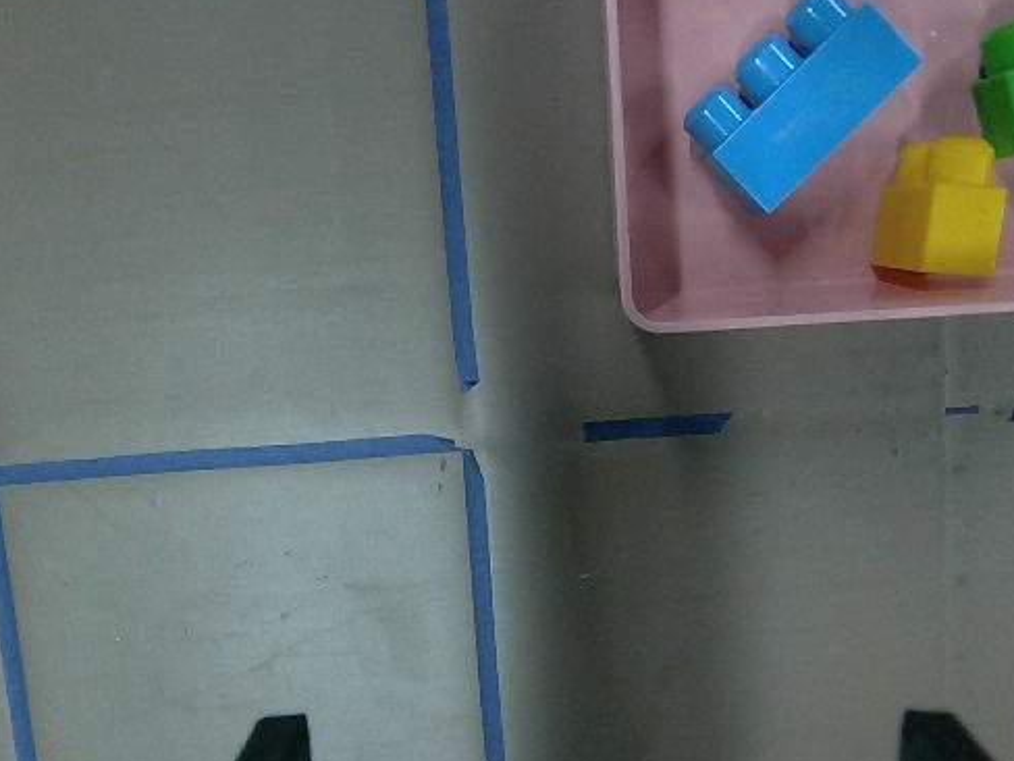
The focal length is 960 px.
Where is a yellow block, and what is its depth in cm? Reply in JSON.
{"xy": [942, 206], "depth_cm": 40.6}
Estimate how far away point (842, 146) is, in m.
0.463
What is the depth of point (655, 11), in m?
0.451
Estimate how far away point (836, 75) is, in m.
0.425
